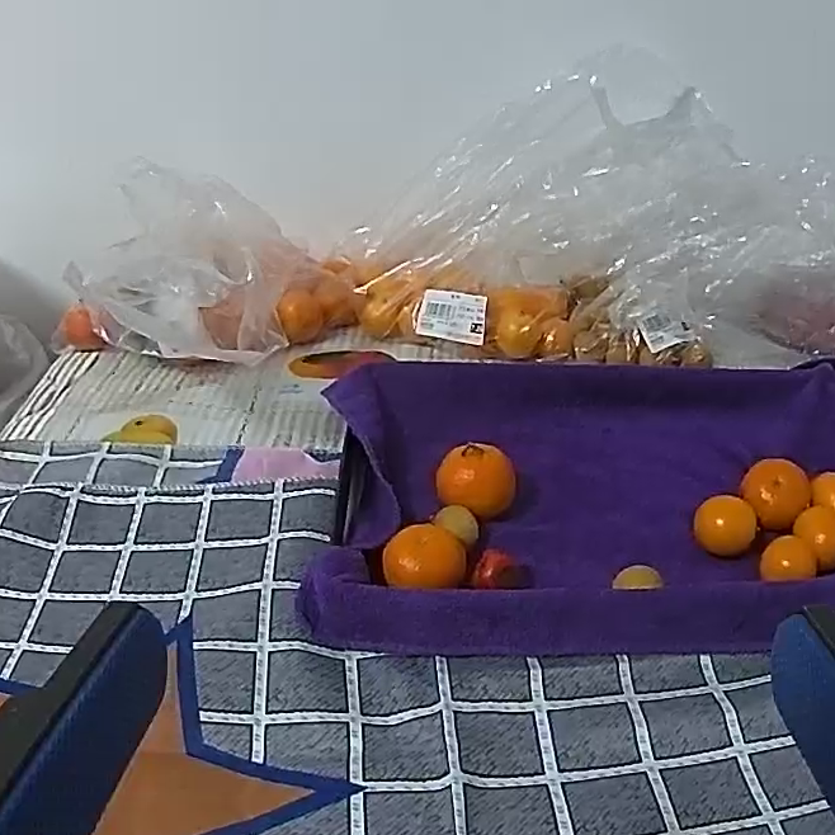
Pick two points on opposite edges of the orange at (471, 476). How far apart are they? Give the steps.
Real span ≈ 4.3 cm
Opposite edges: (441, 463), (514, 494)
Span in the image = √((514 − 441)² + (494 − 463)²) = 79 px
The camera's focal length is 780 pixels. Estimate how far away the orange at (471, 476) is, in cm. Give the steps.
Depth = focal length × real span ÷ span in the image = 780 × 4.3 ÷ 79 = 42.5 cm
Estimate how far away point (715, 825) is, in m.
0.269
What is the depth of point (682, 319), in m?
0.572
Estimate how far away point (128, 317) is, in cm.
48.4
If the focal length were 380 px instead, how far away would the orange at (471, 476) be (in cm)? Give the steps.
Depth = focal length × real span ÷ span in the image = 380 × 4.3 ÷ 79 = 20.7 cm
